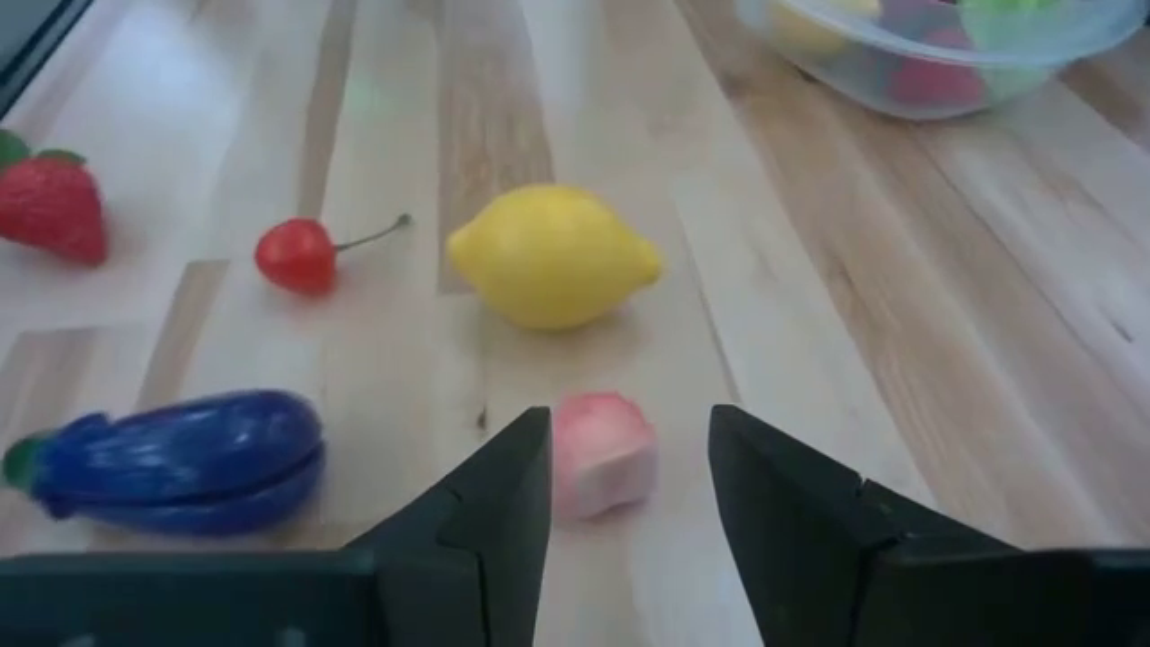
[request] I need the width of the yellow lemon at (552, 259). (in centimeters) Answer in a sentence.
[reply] The yellow lemon at (552, 259) is approximately 4.5 centimeters in width.
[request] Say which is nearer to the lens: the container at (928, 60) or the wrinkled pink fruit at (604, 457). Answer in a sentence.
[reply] Looking at the container at (928, 60) and the wrinkled pink fruit at (604, 457), what sits nearer the lens is the wrinkled pink fruit.
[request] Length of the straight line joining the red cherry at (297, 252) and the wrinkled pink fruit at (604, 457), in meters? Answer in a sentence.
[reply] Taking depth into account, the red cherry at (297, 252) and the wrinkled pink fruit at (604, 457) are 0.117 meters apart.
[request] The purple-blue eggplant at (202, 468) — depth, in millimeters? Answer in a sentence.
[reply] The camera is separated from the purple-blue eggplant at (202, 468) by 129 millimeters.
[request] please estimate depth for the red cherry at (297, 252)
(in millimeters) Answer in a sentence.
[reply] The distance from the camera to the red cherry at (297, 252) is 182 millimeters.
